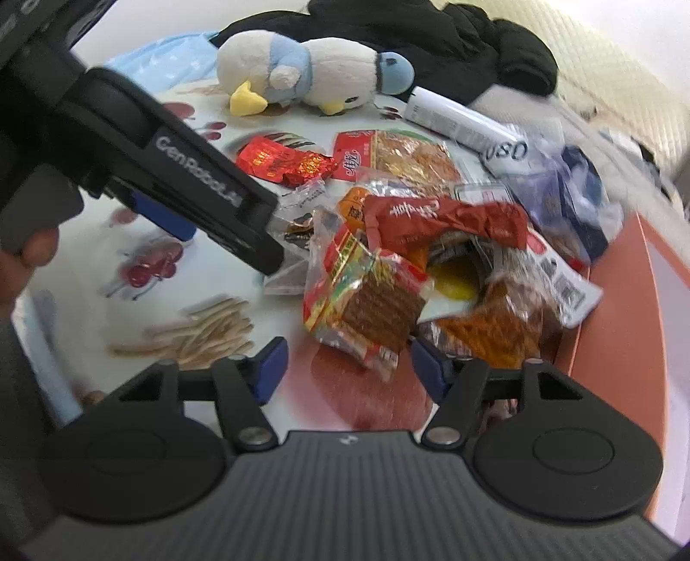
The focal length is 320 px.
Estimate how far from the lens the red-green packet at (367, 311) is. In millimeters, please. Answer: 197
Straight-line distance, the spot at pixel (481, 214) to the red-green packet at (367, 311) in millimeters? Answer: 117
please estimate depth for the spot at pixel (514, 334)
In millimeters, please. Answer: 190
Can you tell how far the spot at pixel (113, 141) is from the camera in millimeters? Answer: 63
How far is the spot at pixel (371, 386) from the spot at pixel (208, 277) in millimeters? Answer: 131
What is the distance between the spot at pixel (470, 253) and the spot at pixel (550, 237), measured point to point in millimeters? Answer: 131
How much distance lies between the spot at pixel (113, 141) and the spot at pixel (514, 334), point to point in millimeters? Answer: 229
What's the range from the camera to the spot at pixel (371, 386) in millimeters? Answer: 186
